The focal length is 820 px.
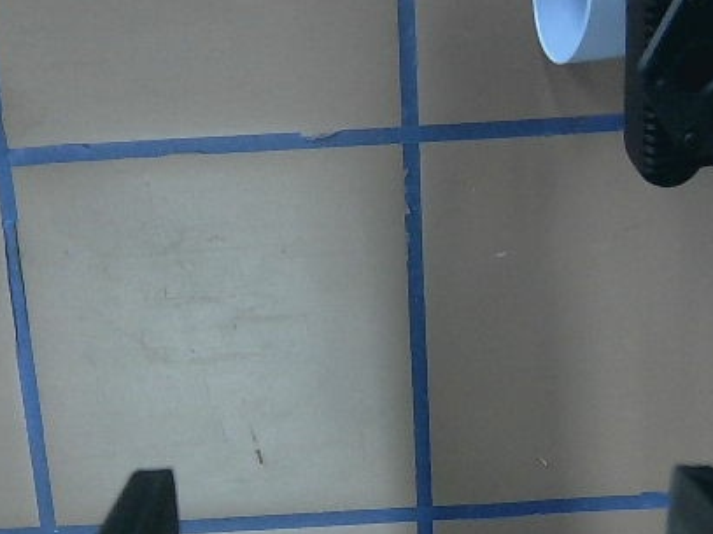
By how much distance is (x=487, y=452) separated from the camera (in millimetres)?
514

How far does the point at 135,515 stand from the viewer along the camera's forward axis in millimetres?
125

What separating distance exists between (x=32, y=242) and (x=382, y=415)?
237 mm

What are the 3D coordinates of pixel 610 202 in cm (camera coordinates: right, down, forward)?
(15.1, -3.9, 48.8)

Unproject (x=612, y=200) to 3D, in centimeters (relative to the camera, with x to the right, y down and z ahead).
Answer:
(15.2, -4.0, 48.8)

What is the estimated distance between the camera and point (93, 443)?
1.684ft

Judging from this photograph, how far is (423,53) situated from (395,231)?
0.105 meters

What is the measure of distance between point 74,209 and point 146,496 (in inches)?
15.31

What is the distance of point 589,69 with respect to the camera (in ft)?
1.560

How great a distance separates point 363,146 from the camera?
1.586 feet

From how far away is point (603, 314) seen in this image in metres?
0.499

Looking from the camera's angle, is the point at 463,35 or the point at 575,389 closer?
the point at 463,35

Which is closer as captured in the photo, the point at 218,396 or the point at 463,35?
the point at 463,35

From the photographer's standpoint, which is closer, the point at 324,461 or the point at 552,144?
the point at 552,144

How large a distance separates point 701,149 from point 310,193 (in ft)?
0.860

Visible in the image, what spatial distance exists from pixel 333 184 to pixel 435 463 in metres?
0.186

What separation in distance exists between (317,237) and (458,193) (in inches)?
3.44

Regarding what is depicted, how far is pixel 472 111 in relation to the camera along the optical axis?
0.480 meters

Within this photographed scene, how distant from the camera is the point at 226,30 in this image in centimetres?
47.3

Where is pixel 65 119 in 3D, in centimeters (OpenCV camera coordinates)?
(-16.9, -8.6, 48.1)

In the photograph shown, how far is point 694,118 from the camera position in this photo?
26.2 centimetres
